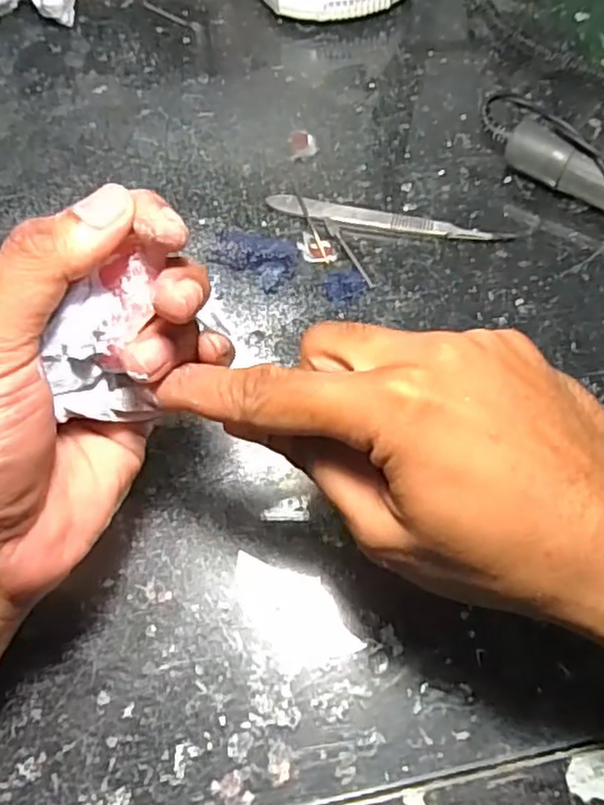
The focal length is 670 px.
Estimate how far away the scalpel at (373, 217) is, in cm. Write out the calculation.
Edges: (268, 197), (511, 239)
True size: about 13.7 cm
Size in pixels = sqrt((511 - 268)^2 + (239 - 197)^2) = 247 px
Distance from the camera = focal length * true size / size in pixels = 670 * 13.7 / 247 = 37.2 cm
